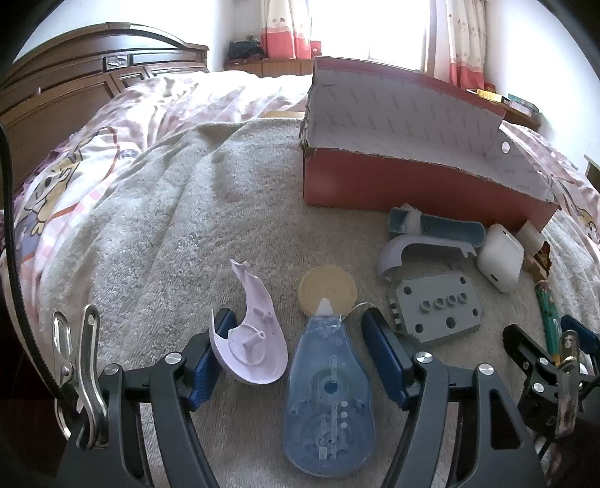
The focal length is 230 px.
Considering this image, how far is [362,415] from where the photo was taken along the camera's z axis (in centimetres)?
7.7

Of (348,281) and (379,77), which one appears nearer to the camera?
(348,281)

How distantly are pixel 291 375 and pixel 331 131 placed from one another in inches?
10.19

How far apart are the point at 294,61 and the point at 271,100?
202.9 centimetres

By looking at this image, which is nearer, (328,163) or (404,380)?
(404,380)

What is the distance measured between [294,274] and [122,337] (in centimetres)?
11.4

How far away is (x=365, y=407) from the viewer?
79 mm

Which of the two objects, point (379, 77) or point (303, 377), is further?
point (379, 77)

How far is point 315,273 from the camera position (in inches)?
4.79

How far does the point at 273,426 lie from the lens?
0.272ft

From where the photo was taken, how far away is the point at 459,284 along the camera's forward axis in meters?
0.120

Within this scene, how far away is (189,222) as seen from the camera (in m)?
0.152

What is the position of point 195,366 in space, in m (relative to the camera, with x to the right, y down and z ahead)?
(-0.038, 0.041, 0.069)

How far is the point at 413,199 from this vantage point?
0.487 ft

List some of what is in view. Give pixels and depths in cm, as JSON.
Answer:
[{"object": "pink quilt", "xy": [150, 105], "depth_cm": 38.5}, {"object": "open red cardboard box", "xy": [413, 188], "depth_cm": 14.1}, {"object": "round yellow disc", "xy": [328, 289], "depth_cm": 11.6}, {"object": "lilac plastic shell", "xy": [255, 349], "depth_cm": 9.4}, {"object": "blue correction-tape dispenser", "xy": [330, 398], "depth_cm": 8.1}, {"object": "beige towel", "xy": [188, 225], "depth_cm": 15.0}]

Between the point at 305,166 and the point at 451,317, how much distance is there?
0.129 m

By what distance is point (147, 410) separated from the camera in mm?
78

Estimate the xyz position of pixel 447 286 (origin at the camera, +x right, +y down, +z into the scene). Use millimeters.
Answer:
(90, 21, 119)
